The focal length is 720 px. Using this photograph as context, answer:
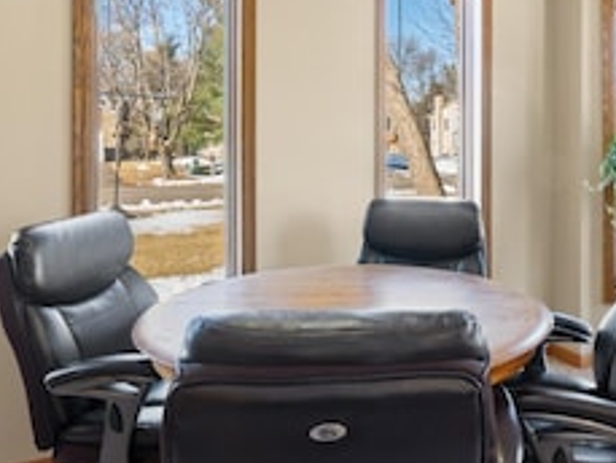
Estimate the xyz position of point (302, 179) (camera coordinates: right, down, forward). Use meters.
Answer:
(0.00, -0.25, 3.30)

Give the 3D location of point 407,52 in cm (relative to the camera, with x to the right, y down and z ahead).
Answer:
(53, -93, 360)

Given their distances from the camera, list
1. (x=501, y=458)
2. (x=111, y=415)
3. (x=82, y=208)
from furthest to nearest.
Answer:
(x=82, y=208)
(x=111, y=415)
(x=501, y=458)

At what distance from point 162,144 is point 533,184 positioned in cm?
200

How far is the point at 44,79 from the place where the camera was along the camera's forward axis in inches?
111

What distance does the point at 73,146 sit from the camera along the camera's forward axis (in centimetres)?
289

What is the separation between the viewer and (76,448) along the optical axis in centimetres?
220

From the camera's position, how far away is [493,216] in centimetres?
377

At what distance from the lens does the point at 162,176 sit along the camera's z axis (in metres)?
3.13

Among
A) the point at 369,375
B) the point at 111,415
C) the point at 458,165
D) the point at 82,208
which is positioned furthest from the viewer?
the point at 458,165

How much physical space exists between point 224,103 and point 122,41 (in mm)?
480

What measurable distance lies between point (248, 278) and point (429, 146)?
61.1 inches

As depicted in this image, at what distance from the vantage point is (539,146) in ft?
12.7

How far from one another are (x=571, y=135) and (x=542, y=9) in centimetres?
74

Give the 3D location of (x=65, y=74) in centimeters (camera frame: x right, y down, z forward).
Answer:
(-89, -61, 284)

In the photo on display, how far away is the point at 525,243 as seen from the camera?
153 inches

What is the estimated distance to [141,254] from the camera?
10.4ft

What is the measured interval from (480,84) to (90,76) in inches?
75.9

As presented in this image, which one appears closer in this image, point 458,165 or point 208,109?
point 208,109

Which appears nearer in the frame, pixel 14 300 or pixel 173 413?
pixel 173 413

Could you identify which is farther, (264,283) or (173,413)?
(264,283)

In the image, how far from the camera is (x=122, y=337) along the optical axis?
2.46 meters

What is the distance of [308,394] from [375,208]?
6.55 ft
